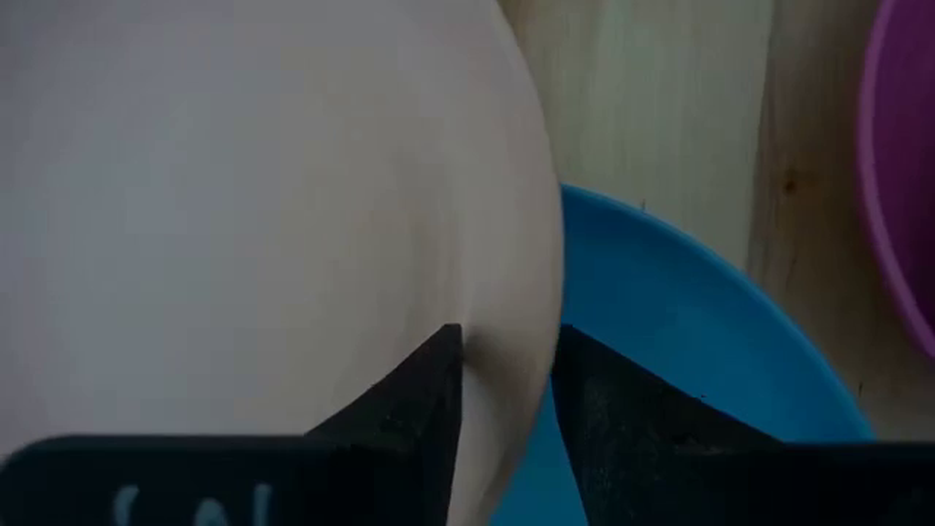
Please check if the fingers are aligned to the blue plate at (687, 336) within 35 millimeters. Reply YES or NO. NO
How far must the end effector move forward until its tips are level with the blue plate at (687, 336)? Answer in mm. 18 millimeters
